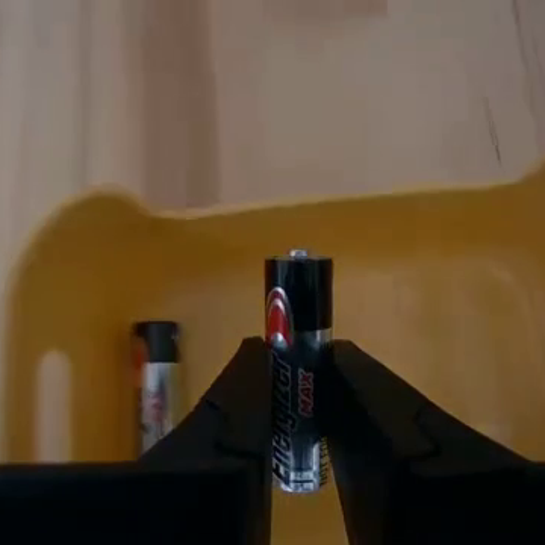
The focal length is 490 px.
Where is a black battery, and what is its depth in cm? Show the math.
Position in the image: (300, 356)
Edges: (298, 250), (298, 492)
Size in the image = 492 - 250 = 242 px
True size: about 4.7 cm
Distance from the camera = focal length * true size / size in the image = 490 * 4.7 / 242 = 9.5 cm
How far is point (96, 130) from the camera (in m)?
0.178
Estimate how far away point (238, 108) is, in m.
0.176
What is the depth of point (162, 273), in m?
0.148
